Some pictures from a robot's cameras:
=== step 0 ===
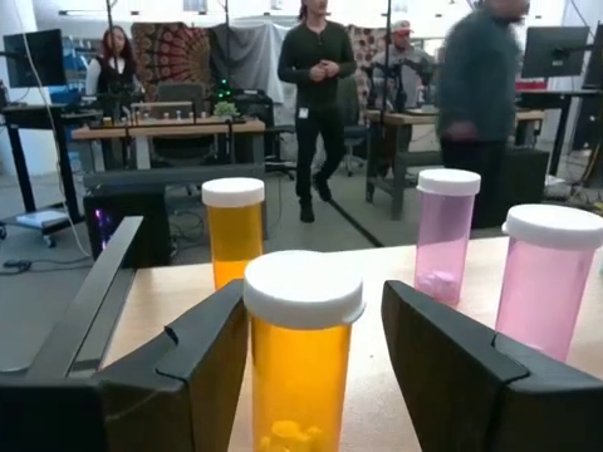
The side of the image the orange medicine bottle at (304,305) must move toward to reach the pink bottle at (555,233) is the right.
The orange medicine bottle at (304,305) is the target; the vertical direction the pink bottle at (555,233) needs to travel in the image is down.
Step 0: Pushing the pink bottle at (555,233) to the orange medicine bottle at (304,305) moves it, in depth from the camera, closer
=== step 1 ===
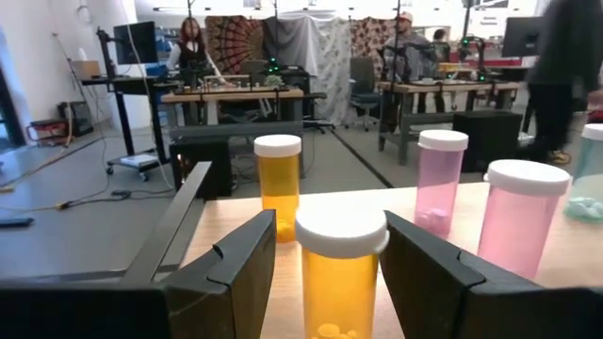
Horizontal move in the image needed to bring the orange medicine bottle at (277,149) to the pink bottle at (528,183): right.
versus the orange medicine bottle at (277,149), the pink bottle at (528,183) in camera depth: closer
